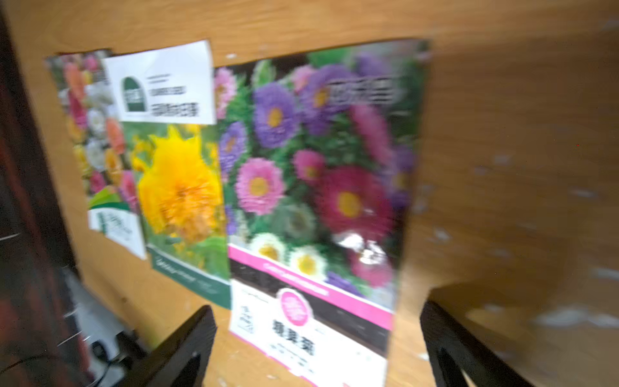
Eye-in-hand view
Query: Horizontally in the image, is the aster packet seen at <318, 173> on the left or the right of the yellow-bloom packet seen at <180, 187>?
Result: Right
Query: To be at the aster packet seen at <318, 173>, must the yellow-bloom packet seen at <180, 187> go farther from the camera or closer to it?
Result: Closer
